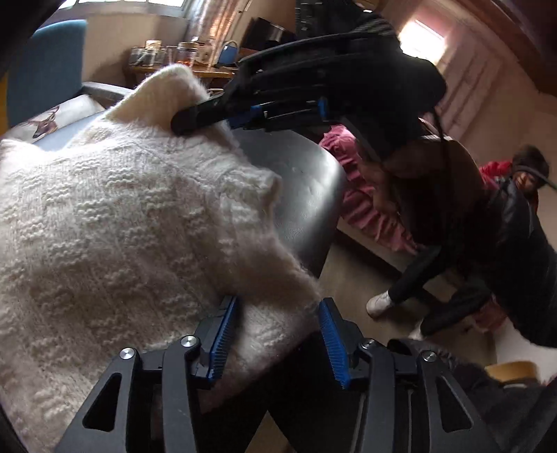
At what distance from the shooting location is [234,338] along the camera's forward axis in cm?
10.1

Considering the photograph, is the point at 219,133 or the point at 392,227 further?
the point at 392,227

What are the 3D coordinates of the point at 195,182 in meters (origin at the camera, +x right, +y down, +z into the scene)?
(-0.047, -0.035, 0.112)

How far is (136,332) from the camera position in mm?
82

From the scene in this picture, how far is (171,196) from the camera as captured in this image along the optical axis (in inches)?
4.17

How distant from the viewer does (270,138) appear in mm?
426

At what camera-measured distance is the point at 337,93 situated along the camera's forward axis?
0.284 feet

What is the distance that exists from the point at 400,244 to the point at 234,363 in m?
0.995

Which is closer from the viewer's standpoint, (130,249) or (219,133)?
(130,249)

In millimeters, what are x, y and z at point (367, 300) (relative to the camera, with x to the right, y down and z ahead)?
(432, 278, 945)

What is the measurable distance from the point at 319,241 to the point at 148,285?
207mm

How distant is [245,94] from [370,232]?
948 millimetres

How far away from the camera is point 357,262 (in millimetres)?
1077

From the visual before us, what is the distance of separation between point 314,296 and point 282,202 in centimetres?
18.1

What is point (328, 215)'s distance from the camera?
0.306 meters

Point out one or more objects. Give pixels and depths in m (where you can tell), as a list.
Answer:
- seated person [487, 223]
- cream sweater [115, 223]: 0.085 m
- black table [306, 195]: 0.319 m

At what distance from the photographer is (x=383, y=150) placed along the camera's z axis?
10.2 centimetres

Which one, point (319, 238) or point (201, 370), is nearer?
point (201, 370)
